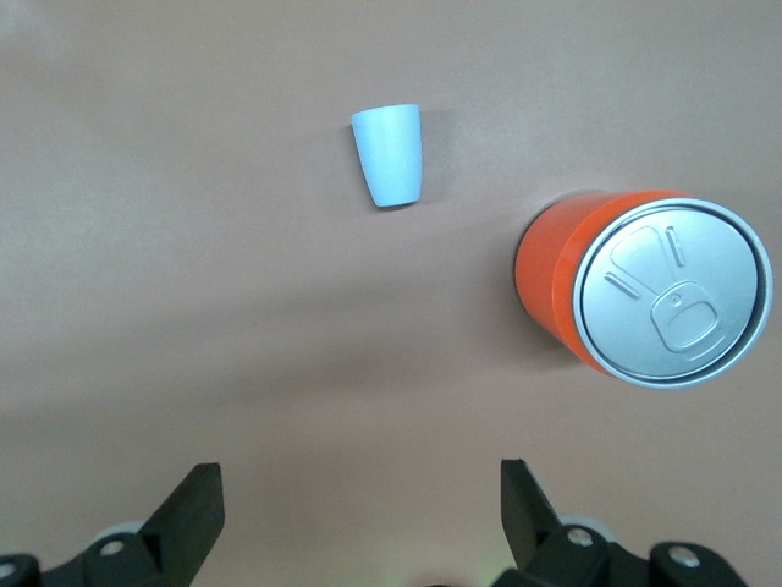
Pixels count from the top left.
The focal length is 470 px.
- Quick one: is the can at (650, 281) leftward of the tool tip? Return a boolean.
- False
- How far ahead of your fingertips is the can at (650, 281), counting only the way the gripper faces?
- 23.5 cm
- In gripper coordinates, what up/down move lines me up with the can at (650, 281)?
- 4.4 cm up
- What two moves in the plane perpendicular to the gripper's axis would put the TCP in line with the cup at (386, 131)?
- 0.6 cm right; 19.6 cm up
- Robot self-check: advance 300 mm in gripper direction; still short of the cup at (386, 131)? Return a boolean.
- True
